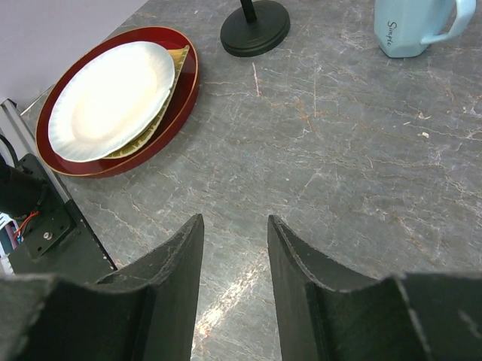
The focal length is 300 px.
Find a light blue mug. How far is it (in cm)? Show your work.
Position in the image: (409, 25)
Edge pixels: (374, 28), (464, 28)
Size in pixels = 464 - 374 = 90 px
Actual size ~ 9.5 cm
Depth = focal length * actual size / size in pixels = 300 * 9.5 / 90 = 31.7 cm
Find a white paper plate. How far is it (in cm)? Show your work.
Position in the image: (109, 101)
Edge pixels: (57, 153), (163, 48)
Size in pixels = sqrt((163 - 57)**2 + (153 - 48)**2) = 149 px
Actual size ~ 20.6 cm
Depth = focal length * actual size / size in pixels = 300 * 20.6 / 149 = 41.5 cm
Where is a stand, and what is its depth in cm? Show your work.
Position in the image: (254, 29)
Edge pixels: (221, 28), (289, 28)
Size in pixels = 289 - 221 = 68 px
Actual size ~ 11.0 cm
Depth = focal length * actual size / size in pixels = 300 * 11.0 / 68 = 48.5 cm
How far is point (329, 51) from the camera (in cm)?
40.8
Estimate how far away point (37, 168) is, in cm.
47.2
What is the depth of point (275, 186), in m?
0.344
